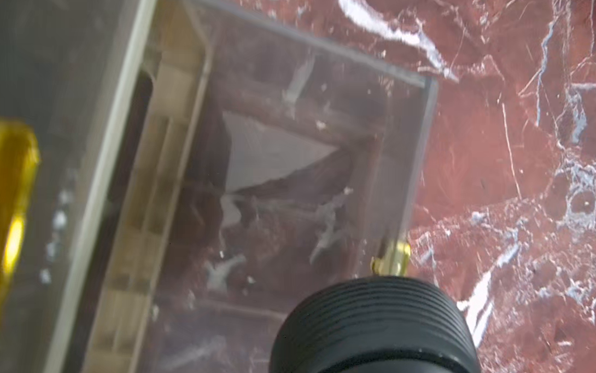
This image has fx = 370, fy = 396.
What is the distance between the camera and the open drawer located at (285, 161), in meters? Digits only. 0.227
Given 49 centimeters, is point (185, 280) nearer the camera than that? Yes
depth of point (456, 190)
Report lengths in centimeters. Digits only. 22.3
